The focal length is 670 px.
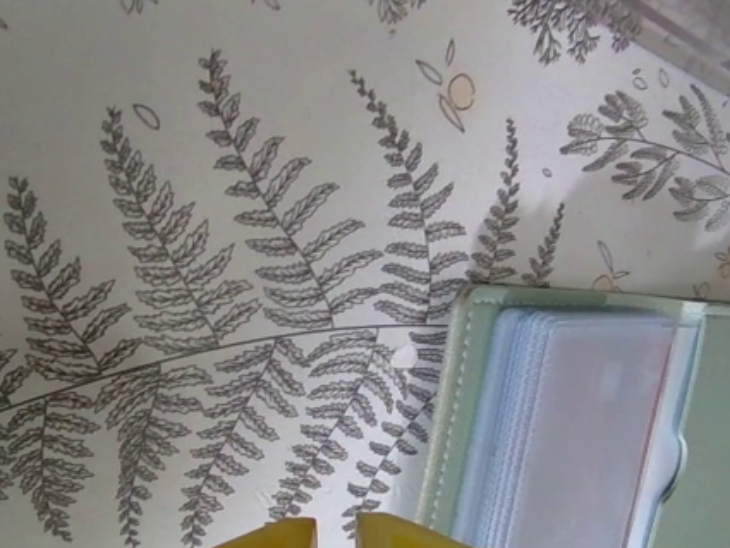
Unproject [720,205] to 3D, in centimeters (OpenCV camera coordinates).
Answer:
(10.9, -2.1, 21.2)

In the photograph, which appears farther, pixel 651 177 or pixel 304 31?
pixel 651 177

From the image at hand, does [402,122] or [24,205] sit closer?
[24,205]

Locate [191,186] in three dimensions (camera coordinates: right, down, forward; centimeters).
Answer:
(-3.0, -1.5, 11.4)

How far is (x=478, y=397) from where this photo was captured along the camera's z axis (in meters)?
0.150

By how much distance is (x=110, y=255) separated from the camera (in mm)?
108

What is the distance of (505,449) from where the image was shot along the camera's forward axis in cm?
15.4

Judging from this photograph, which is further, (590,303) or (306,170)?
(590,303)

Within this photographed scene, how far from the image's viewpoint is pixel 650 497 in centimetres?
21.0

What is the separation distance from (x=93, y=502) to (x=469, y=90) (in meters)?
0.111

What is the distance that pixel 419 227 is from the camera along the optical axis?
0.475ft

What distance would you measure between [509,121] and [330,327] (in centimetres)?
6.3

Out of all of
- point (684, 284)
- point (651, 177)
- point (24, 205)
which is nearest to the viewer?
point (24, 205)

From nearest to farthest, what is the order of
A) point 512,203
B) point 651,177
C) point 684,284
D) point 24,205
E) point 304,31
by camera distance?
1. point 24,205
2. point 304,31
3. point 512,203
4. point 651,177
5. point 684,284

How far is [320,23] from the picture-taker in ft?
0.403

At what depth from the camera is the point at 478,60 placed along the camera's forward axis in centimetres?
14.6

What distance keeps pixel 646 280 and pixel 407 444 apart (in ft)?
0.300

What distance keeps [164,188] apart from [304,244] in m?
0.030

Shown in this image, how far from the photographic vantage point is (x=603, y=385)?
171 mm

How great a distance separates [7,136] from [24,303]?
0.083ft

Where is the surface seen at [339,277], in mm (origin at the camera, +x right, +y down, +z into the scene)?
(-5, 1, 135)

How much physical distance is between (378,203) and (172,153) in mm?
44

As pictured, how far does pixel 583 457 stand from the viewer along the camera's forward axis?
0.564ft
